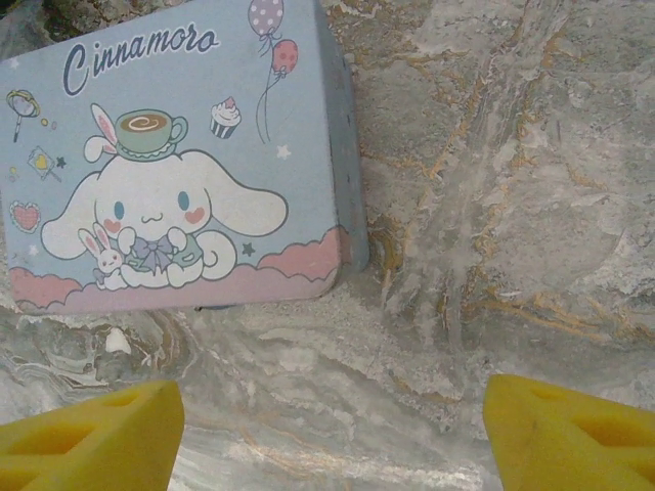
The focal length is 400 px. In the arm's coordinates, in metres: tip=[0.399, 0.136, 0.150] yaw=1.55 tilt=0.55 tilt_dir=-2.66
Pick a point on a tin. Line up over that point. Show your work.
Tin: at (174, 163)
Where the gripper would land: (400, 313)
Offset right in the picture ≈ -0.087 m
Offset up in the picture ≈ 0.072 m
Picture right, in the arm's axes = (cos(yaw), sin(yaw)) = (cos(1.55), sin(1.55)) = (0.021, 1.000)
Picture up, in the arm's axes = (-sin(yaw), cos(yaw)) = (-1.000, 0.021)
Move = offset right × picture right + offset up × picture up = -0.087 × (0.021, 1.000) + 0.072 × (-1.000, 0.021) = (-0.074, -0.085) m
New position = tip + move = (0.399, 0.136) + (-0.074, -0.085) = (0.325, 0.051) m
Length of the move = √((-0.074)² + (-0.085)²) = 0.113 m
Lined up before moving (within 0.02 m)? 0.113 ≥ 0.02, so no
